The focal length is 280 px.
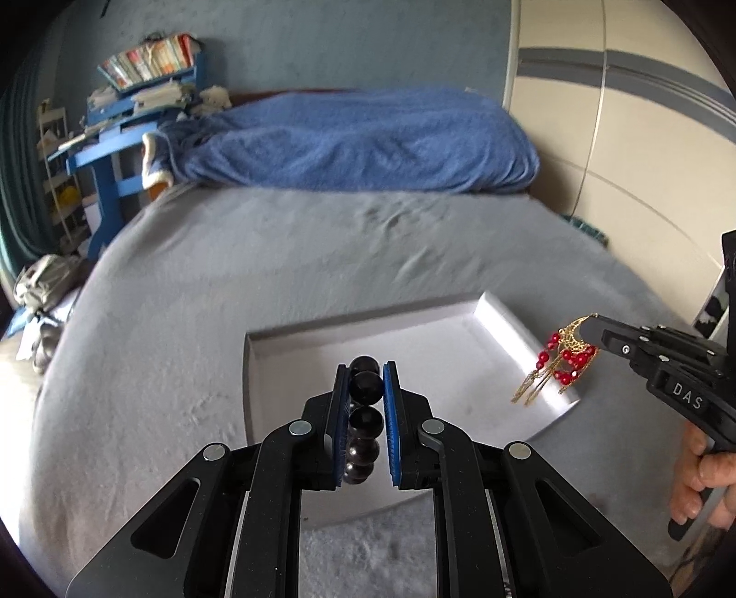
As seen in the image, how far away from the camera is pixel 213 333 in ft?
1.009

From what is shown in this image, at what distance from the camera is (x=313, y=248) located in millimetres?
478

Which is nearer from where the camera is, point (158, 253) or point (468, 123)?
point (158, 253)

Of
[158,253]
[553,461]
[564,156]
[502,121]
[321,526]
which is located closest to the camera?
[321,526]

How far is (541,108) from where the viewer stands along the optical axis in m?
1.198

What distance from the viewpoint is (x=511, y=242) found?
0.585m

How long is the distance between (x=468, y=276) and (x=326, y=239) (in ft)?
0.847

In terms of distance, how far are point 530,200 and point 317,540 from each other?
3.704 ft

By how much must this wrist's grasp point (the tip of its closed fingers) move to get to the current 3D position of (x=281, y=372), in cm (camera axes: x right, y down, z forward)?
(-8.8, 3.5, 14.3)

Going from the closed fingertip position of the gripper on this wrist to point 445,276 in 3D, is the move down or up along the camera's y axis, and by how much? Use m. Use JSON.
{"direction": "up", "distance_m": 0.079}

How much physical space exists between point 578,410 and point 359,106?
111.1 cm

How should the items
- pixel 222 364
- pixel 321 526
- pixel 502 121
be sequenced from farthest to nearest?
1. pixel 502 121
2. pixel 222 364
3. pixel 321 526

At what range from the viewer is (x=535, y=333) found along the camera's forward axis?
0.347 meters

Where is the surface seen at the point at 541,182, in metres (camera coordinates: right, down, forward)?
(1.058, -0.743, 1.391)

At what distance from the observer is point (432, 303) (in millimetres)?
329

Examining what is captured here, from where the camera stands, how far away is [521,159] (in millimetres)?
800

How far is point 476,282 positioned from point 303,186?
2.000ft

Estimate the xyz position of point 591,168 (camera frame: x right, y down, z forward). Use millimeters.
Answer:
(1150, -702, 997)

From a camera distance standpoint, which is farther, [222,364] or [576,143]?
[576,143]

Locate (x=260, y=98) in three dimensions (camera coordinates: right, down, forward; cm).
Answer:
(-58.4, -110.6, 115.2)

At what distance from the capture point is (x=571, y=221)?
1077 millimetres

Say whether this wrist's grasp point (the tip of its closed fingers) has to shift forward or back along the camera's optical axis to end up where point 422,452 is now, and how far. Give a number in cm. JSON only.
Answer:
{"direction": "back", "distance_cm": 6.3}

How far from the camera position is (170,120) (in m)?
0.771

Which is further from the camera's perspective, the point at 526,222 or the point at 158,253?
the point at 526,222

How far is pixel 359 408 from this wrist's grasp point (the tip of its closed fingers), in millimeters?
23

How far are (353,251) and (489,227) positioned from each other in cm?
37.1

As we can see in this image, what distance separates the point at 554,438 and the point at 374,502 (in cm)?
19.0
